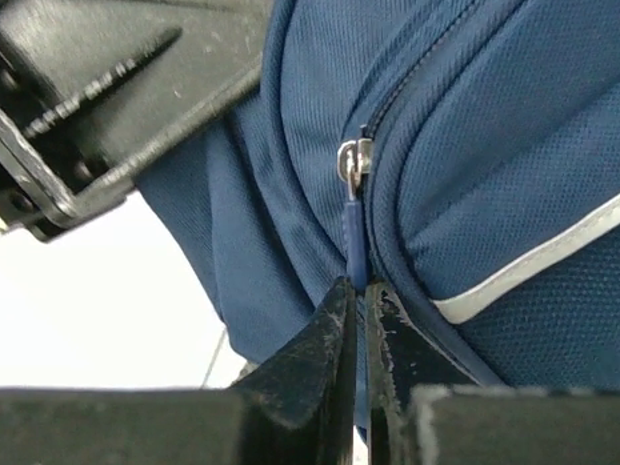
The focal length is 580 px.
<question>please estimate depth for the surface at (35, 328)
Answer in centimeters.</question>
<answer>It's roughly 67.3 cm from the lens.</answer>
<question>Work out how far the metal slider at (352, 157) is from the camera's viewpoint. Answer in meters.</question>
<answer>Roughly 0.124 m.</answer>
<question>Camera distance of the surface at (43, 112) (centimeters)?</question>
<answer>The surface at (43, 112) sits about 16.5 cm away.</answer>
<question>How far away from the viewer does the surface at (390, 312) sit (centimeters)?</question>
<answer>Close to 11.5 cm.</answer>
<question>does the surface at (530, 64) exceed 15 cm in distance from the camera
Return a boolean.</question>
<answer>false</answer>
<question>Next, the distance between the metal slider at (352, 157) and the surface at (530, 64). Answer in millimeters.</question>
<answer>~41 mm</answer>
